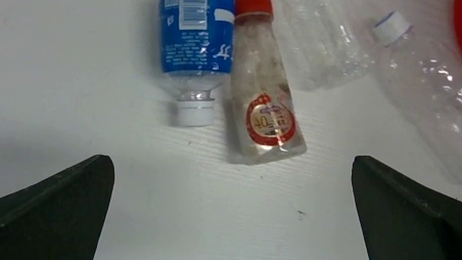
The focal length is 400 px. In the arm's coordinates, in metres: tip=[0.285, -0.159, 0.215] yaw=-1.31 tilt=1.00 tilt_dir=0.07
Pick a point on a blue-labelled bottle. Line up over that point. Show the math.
Blue-labelled bottle: pixel (197, 1)
Going straight down, the gripper lands at: (174, 160)
Gap right in the picture ≈ 0.011 m
Gap up in the picture ≈ 0.122 m
Picture right, in the arm's axes = (cos(yaw), sin(yaw)) = (cos(-1.31), sin(-1.31)) = (0.258, -0.966)
Picture up, in the arm's axes = (-sin(yaw), cos(yaw)) = (0.966, 0.258)
Move = gap right × picture right + gap up × picture up = 0.011 × (0.258, -0.966) + 0.122 × (0.966, 0.258) = (0.121, 0.021) m
Goal = tip + move = (0.285, -0.159) + (0.121, 0.021) = (0.406, -0.138) m
Distance to move = √(0.121² + 0.021²) = 0.123 m
Lined up before moving (within 0.02 m)? 0.123 ≥ 0.02, so no
